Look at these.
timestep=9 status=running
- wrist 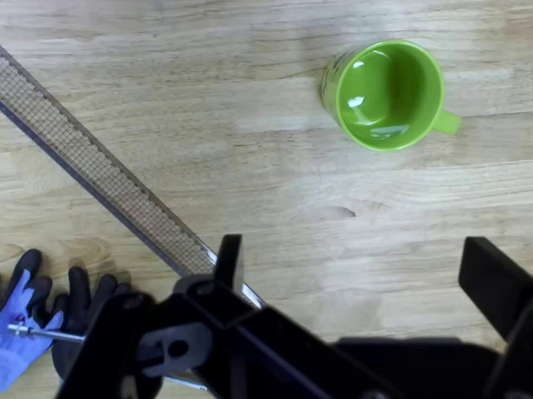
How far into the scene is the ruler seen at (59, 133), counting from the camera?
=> 16.4 inches
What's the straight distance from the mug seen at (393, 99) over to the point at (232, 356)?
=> 14.1 inches
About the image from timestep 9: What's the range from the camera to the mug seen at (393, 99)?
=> 15.7 inches
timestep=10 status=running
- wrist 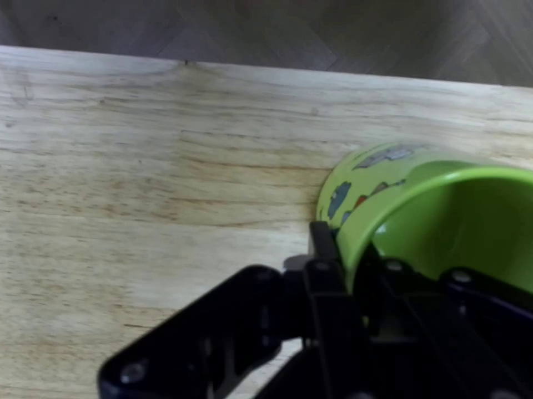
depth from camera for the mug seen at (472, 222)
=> 7.9 inches
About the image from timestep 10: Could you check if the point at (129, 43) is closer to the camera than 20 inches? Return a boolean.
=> false
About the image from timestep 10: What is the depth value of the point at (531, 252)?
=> 6.6 inches
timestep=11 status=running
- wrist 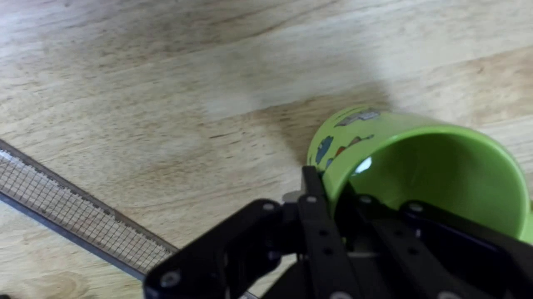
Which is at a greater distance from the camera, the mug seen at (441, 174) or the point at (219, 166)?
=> the point at (219, 166)
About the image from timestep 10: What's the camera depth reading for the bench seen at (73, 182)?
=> 8.7 inches
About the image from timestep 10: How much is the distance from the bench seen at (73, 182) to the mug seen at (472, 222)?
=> 8.2 inches
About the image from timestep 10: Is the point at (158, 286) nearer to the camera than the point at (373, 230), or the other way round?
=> the point at (373, 230)
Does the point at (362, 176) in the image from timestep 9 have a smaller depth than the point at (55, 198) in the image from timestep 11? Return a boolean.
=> false
